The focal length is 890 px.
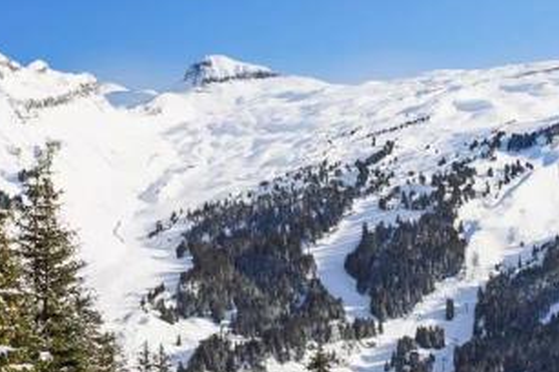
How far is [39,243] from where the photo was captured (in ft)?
91.6

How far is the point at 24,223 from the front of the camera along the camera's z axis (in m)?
29.4

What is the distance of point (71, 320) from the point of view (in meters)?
28.3

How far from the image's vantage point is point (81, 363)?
2825cm

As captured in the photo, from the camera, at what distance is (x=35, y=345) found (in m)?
22.8

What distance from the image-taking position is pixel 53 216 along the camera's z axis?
28515mm

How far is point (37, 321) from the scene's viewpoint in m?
26.1
